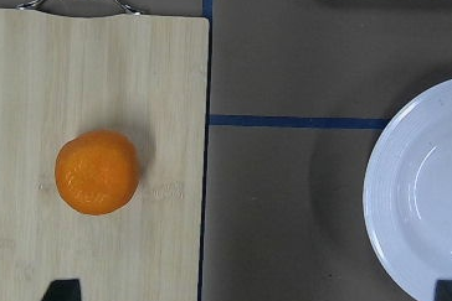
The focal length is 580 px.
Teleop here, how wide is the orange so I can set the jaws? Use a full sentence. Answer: The orange has a width of 6.7 centimeters.
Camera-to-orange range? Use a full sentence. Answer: The estimated depth of the orange from the camera is 46.9 centimeters.
